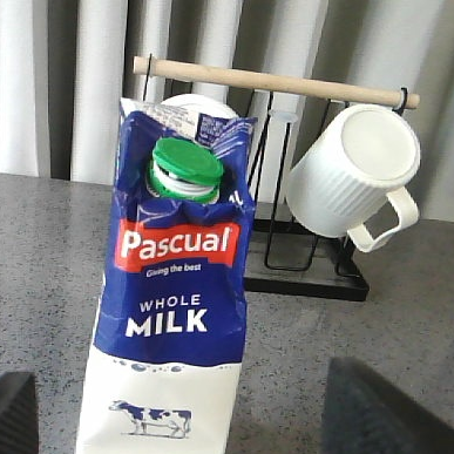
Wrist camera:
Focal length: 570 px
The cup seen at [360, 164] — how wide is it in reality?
around 10.0 centimeters

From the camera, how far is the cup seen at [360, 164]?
around 43.7 centimeters

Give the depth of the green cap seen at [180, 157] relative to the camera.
around 22.8 centimeters

